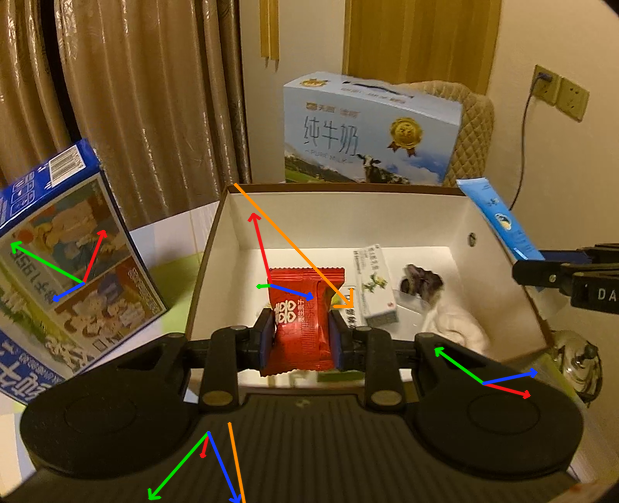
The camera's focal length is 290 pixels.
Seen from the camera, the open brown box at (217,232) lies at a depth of 312mm.
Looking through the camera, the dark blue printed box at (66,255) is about 201mm away.
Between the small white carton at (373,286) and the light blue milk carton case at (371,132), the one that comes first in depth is the small white carton.
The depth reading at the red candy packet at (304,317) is 144mm.
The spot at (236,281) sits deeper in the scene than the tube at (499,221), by 188mm.
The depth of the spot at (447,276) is 398mm.
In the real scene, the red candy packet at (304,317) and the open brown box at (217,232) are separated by 200mm, point to point.
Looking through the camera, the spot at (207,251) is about 281mm away.
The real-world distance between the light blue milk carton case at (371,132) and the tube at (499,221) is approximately 248mm.
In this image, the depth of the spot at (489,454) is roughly 35mm.
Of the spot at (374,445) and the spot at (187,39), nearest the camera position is the spot at (374,445).
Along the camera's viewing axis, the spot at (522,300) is 248mm out.
